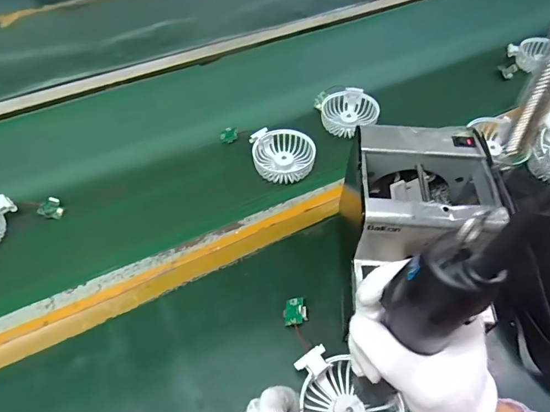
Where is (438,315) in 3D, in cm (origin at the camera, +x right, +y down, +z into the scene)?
(8.8, 5.9, 22.0)

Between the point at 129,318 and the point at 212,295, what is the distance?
0.10 metres

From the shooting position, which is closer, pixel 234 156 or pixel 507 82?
pixel 234 156

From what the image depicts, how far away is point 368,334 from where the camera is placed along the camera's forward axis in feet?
0.79

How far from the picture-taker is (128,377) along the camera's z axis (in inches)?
15.96

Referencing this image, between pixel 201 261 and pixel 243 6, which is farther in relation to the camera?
pixel 243 6

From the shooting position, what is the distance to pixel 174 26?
33.30 inches

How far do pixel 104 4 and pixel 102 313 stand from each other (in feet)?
2.59

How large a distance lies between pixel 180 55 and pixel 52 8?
15.60 inches

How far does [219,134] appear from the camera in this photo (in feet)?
2.07

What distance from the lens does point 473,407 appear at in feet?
0.81

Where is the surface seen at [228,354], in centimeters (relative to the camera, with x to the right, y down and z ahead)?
(-4.8, 15.4, 41.5)

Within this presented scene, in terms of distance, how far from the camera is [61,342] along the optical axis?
426 mm

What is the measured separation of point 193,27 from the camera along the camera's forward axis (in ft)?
2.79

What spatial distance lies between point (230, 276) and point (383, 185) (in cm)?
20.2

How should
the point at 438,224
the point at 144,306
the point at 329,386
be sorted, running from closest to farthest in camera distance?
the point at 438,224 → the point at 329,386 → the point at 144,306

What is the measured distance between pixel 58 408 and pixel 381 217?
1.172 feet

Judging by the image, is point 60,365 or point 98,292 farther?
point 98,292

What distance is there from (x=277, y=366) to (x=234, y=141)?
34.8cm

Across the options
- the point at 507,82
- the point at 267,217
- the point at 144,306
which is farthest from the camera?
the point at 507,82

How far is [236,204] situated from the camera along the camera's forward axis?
630mm

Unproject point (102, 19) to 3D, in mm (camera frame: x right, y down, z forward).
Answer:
(-389, -420, 902)

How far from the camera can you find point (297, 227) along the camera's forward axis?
0.52 meters
